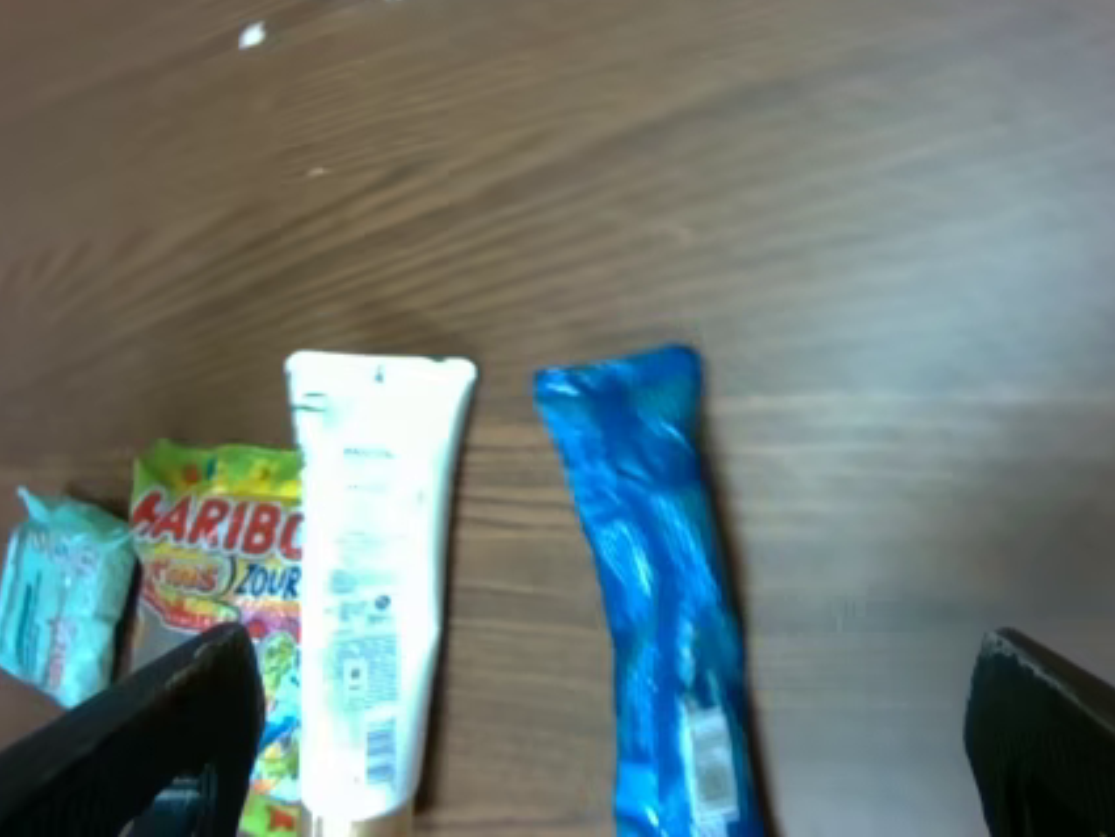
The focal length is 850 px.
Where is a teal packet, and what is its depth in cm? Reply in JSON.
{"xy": [72, 560], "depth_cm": 43.6}
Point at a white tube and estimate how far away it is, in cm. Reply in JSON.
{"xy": [381, 405], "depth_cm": 35.8}
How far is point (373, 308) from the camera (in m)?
0.397
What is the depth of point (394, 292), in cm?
39.2
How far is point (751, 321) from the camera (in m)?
0.322
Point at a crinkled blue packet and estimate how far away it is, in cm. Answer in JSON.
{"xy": [620, 405], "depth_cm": 31.4}
